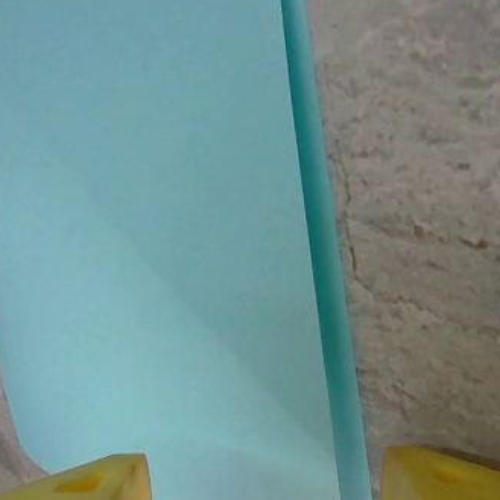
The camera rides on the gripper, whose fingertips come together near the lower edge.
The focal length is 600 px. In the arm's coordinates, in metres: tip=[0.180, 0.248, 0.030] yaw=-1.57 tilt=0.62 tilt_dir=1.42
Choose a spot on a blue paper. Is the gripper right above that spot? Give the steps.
Blue paper: pixel (117, 72)
Spot straight below the gripper: (319, 425)
Error right in the picture ≈ -0.041 m
Error up in the picture ≈ 0.060 m
Picture right, in the arm's axes = (cos(yaw), sin(yaw)) = (cos(-1.57), sin(-1.57)) = (0.001, -1.000)
Picture up, in the arm's axes = (-sin(yaw), cos(yaw)) = (1.000, 0.001)
Move = error right × picture right + error up × picture up = -0.041 × (0.001, -1.000) + 0.060 × (1.000, 0.001) = (0.060, 0.041) m
Goal = tip + move = (0.180, 0.248) + (0.060, 0.041) = (0.240, 0.289) m
Length of the move = √(0.060² + 0.041²) = 0.073 m
Lined up (within 0.02 m)? 0.073 ≥ 0.02, so no
